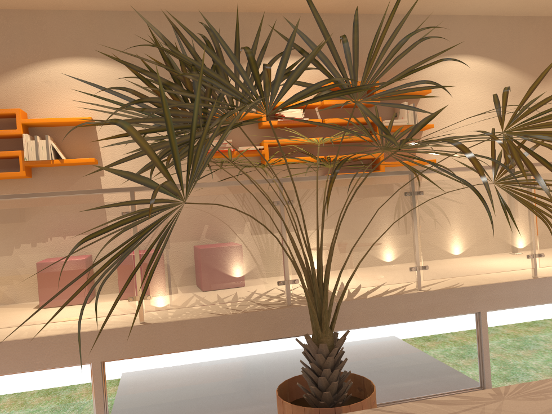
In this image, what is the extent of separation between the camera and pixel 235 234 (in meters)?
3.40

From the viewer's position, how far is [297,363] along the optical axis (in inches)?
138

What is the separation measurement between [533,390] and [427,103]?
11.1ft

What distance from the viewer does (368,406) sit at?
8.89 feet

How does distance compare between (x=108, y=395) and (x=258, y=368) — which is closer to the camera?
(x=108, y=395)

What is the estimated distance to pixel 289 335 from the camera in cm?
344

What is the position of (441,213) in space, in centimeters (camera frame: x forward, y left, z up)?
(373, -124, -5)

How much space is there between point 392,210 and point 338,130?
1645 mm

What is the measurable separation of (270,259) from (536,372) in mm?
2333

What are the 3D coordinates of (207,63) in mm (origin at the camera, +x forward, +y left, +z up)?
(4791, 661, 1371)

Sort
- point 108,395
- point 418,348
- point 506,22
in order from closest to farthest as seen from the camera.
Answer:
point 108,395 < point 418,348 < point 506,22

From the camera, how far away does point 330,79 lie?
1835mm

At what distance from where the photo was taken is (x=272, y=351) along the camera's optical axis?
346 centimetres

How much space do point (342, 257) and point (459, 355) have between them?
1.20m

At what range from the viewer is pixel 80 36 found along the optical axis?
4.55 metres

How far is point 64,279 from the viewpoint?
125 inches

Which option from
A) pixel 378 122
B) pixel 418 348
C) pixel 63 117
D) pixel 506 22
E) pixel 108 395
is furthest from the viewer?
pixel 506 22

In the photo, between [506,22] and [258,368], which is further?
[506,22]

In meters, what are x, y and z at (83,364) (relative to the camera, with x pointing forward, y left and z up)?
(3.20, 1.23, -1.01)

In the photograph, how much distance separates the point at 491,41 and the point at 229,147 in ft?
10.4

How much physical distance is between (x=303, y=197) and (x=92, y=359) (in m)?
1.74

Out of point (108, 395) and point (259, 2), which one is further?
point (259, 2)

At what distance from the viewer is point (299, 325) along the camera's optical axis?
3461 millimetres
